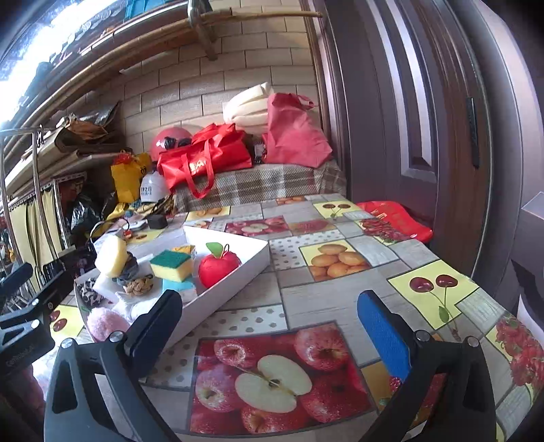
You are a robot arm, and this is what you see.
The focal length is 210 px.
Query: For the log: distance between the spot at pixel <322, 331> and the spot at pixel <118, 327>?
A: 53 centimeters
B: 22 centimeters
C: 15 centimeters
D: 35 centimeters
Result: B
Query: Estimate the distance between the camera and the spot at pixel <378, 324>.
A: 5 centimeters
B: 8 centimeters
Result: B
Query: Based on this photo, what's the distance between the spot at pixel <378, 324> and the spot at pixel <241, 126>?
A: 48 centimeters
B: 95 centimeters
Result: B
